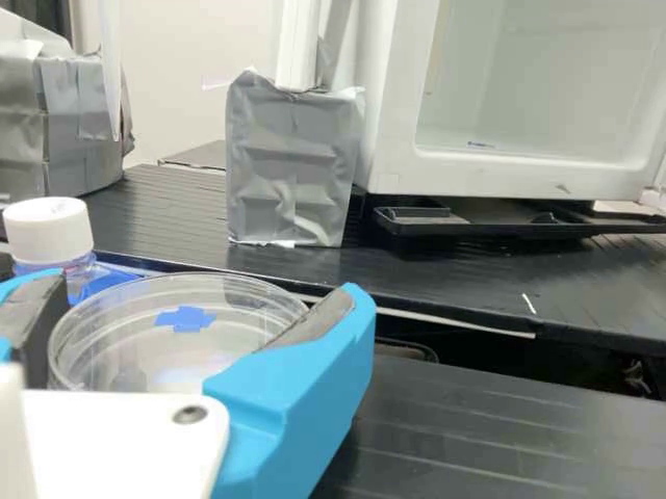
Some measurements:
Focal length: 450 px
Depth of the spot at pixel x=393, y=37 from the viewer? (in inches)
Looks like 12.4 inches.

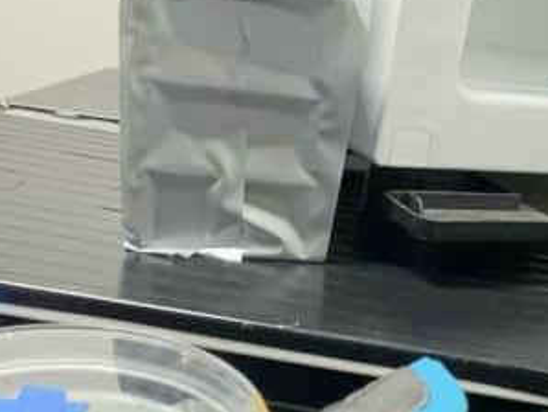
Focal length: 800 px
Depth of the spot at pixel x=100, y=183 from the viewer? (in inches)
Looks like 16.9 inches.

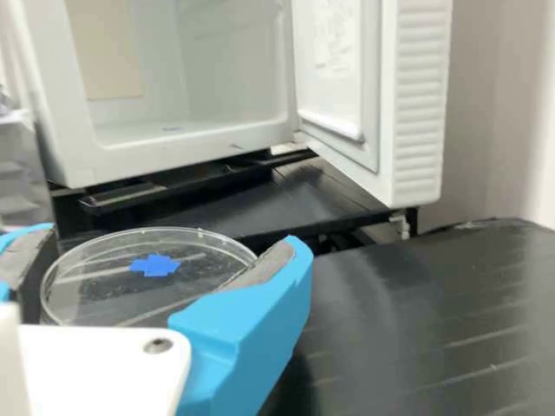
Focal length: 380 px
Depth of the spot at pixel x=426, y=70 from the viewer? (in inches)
Looks like 8.9 inches.

